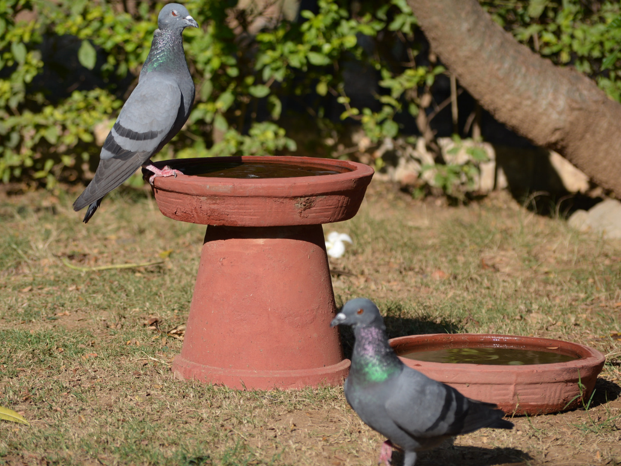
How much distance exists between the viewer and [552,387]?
564cm

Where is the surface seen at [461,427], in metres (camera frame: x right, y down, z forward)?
(0.49, 0.64, 4.52)

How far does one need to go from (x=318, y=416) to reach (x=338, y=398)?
319 mm

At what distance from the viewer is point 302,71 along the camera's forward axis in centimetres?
1305

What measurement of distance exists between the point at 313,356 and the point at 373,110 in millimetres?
13634

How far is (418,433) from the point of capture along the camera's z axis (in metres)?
4.42

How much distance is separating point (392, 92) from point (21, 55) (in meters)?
3.34

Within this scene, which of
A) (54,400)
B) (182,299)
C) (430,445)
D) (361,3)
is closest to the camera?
(430,445)

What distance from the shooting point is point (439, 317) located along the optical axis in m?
8.17

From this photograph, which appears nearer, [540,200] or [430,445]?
[430,445]

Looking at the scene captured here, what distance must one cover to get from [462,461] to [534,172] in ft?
28.2

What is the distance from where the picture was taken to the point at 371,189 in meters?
13.9

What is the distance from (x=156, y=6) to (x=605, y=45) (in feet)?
13.2

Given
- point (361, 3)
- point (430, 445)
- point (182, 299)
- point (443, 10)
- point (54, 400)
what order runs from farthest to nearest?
point (361, 3)
point (443, 10)
point (182, 299)
point (54, 400)
point (430, 445)

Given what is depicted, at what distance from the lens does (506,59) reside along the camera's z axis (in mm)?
10558

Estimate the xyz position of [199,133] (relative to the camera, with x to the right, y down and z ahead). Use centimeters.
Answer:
(-107, -96, 1331)

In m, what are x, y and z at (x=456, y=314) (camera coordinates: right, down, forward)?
(0.87, 0.49, 8.20)

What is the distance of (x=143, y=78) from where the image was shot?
7.03m

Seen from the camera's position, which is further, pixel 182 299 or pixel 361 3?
pixel 361 3

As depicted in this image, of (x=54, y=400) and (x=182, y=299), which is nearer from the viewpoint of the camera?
(x=54, y=400)

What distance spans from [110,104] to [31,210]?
50.2 inches

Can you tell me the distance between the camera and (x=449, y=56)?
1081 centimetres

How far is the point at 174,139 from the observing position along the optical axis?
13292 millimetres
